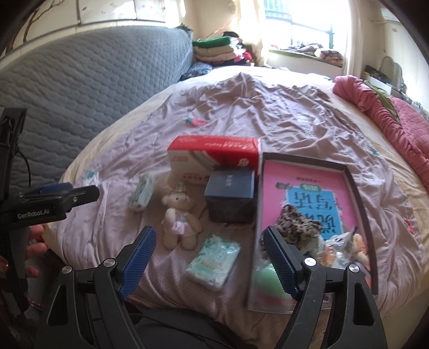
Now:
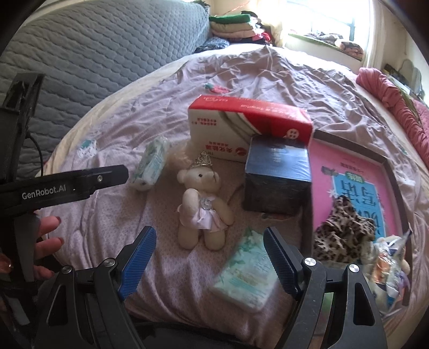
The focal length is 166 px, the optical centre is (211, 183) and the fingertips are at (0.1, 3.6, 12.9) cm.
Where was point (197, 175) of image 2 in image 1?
[174, 199]
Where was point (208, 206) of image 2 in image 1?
[183, 219]
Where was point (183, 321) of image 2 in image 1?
[169, 303]
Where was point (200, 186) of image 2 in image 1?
[177, 206]
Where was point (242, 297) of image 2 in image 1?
[204, 278]
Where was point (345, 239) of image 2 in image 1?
[286, 238]
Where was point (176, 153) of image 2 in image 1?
[160, 183]
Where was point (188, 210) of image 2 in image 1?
[168, 222]
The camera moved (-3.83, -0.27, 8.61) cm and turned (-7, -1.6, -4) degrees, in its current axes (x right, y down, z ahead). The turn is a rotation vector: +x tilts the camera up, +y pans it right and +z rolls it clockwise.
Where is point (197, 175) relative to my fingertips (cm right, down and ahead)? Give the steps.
In image 1: (174, 199)
Lens distortion: small
With the camera's turn undone = (174, 199) rotated by (7, 1.6, 4) degrees = (179, 176)
Parallax in x = 179 - 197 = -18 px
Pixels from centre = 179 - 211 = -32 px
Depth = (focal length * move right - pixels from centre * move ahead) / parallax = (166 * (-3.83) - (-32) * 8.61) / (-18) = (-635.78 - (-275.52)) / (-18) = -360.26 / (-18) = 20.0 cm
Right of the camera = (x - centre x) * depth / focal length = (197 - 211) * 20.0 / 166 = -1.7 cm
Down from the camera = (y - centre y) * depth / focal length = (175 - 183) * 20.0 / 166 = -1.0 cm
Offset = (right, down, depth) - fingertips = (-1.7, -1.0, 20.0) - (0.1, 3.6, 12.9) = (-1.8, -4.6, 7.1) cm
Is that point where the fingertips would close? no
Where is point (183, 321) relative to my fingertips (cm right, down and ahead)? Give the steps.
In image 1: (169, 303)
Lens distortion: too large to triangulate
Depth: about 13.8 cm
Right of the camera: about -3.1 cm
Down from the camera: about 15.6 cm
Offset = (right, down, depth) - fingertips = (-3.1, 15.6, 13.8) - (0.1, 3.6, 12.9) = (-3.2, 12.0, 0.9) cm
Is that point where the fingertips would close? no
